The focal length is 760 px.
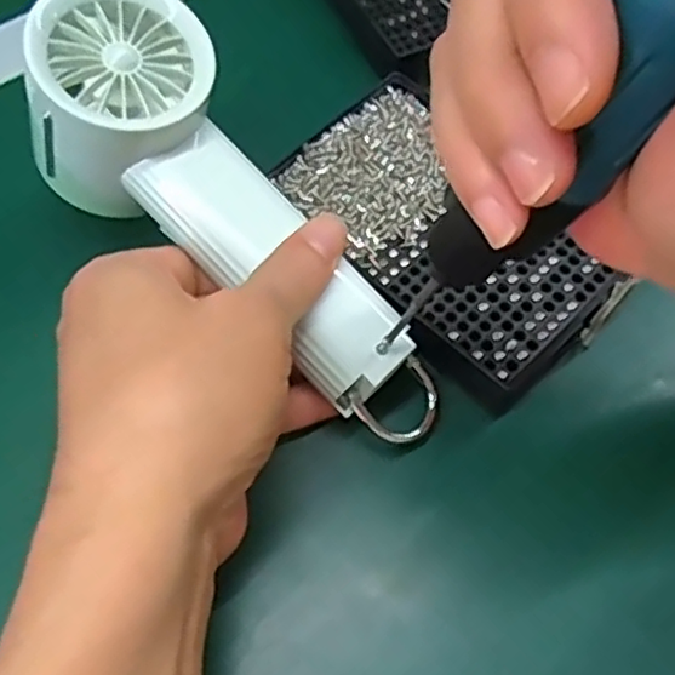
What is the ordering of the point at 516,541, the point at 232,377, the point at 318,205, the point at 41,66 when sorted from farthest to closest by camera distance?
the point at 318,205 > the point at 516,541 > the point at 41,66 > the point at 232,377

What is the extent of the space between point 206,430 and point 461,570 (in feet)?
0.407

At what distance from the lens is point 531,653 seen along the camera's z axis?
26.0cm

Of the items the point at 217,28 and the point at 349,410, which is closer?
the point at 349,410

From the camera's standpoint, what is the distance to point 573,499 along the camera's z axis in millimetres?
282

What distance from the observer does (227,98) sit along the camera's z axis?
48.0 cm

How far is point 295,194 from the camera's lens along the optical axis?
31.7cm

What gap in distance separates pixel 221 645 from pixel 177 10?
8.64 inches

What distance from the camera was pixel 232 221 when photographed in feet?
0.874

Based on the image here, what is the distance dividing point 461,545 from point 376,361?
7.5cm

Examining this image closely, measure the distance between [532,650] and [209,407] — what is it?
148mm

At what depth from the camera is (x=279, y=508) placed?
0.272 m

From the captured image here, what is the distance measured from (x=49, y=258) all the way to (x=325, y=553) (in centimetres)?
22.0

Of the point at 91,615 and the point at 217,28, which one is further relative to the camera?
the point at 217,28

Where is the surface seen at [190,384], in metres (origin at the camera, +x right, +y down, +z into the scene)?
(-0.039, 0.012, 0.198)

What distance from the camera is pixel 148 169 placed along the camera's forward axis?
0.267 m

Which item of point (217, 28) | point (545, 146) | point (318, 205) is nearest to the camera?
point (545, 146)

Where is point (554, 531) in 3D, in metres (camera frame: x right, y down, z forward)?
(0.079, 0.071, 0.278)

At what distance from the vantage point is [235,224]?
267 millimetres

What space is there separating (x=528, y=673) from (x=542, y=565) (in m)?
0.037

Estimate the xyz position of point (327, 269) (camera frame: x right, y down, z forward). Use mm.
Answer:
(-3, -23, 257)

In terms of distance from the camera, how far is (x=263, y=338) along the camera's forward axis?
212 mm

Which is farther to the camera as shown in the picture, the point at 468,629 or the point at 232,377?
the point at 468,629
